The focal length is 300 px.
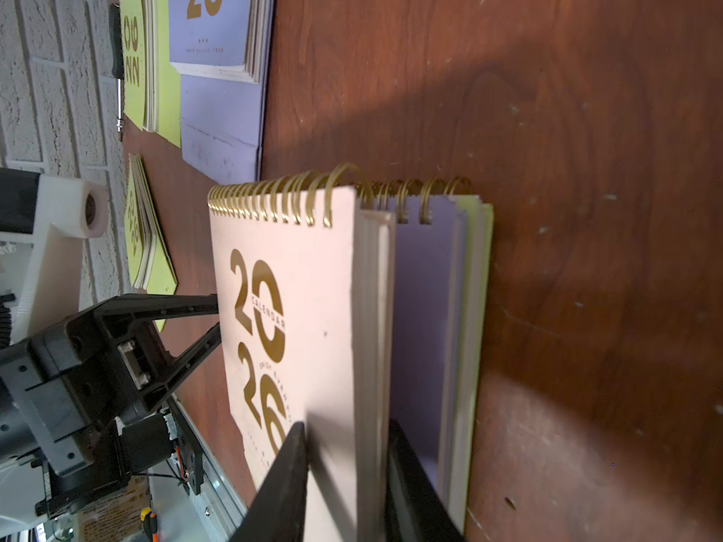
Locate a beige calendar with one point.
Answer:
(303,290)

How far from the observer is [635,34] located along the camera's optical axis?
76mm

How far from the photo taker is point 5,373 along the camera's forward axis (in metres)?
0.140

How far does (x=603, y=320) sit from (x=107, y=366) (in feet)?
0.785

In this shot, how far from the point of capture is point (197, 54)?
0.220 meters

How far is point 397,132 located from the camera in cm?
12.3

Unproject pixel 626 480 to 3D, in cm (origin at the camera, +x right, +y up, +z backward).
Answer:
(7.4, -5.4, -8.9)

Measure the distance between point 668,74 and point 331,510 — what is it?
13.2cm

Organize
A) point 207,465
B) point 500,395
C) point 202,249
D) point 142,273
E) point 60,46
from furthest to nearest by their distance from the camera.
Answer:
point 60,46 → point 142,273 → point 207,465 → point 202,249 → point 500,395

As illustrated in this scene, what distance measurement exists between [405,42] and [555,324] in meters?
0.107

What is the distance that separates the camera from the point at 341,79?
0.140 m

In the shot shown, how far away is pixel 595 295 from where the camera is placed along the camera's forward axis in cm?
8.8

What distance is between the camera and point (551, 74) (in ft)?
0.287

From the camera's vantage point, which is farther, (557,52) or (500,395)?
(500,395)

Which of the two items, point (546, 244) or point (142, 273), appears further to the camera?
point (142, 273)

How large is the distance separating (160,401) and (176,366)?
0.021m

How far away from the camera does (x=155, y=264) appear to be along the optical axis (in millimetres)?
403

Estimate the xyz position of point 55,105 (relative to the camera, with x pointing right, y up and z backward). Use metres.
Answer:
(-0.546, 0.276, -0.508)
